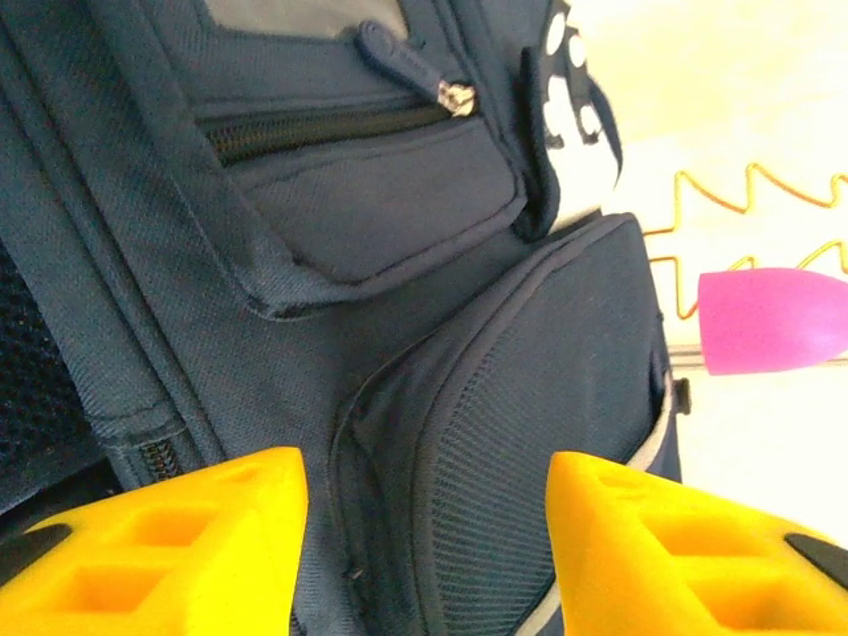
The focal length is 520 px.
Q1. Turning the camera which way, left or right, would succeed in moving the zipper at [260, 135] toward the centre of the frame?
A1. left

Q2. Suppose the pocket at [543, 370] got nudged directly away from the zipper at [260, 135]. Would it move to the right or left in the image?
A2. right

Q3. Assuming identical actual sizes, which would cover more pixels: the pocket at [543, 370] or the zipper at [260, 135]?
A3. the zipper

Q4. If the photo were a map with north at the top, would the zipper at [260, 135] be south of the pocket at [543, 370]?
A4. no

